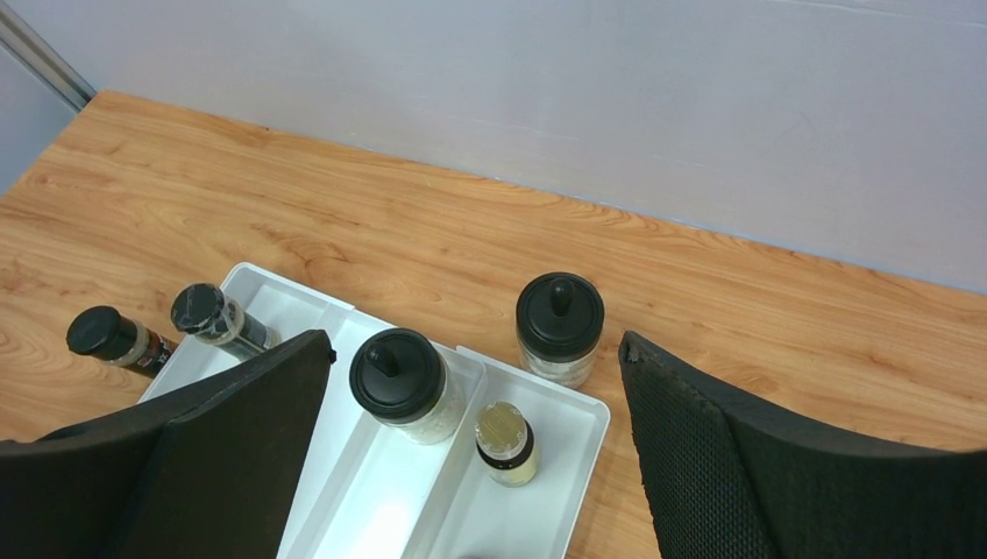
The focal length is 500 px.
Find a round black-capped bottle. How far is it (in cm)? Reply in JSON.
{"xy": [560, 327], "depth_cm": 34.4}
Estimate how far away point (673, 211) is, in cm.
48.6
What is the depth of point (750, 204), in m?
0.44
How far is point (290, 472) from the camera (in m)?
0.12
